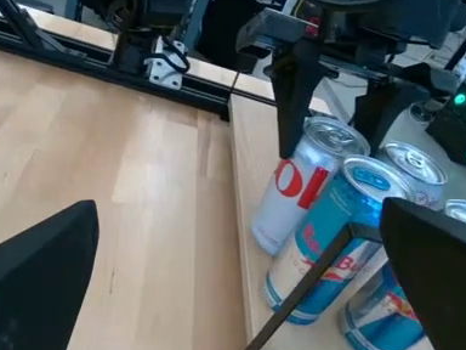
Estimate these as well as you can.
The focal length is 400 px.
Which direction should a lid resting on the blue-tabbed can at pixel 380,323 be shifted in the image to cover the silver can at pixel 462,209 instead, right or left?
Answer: Right.
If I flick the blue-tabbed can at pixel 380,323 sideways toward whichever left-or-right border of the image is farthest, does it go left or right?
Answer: Left.
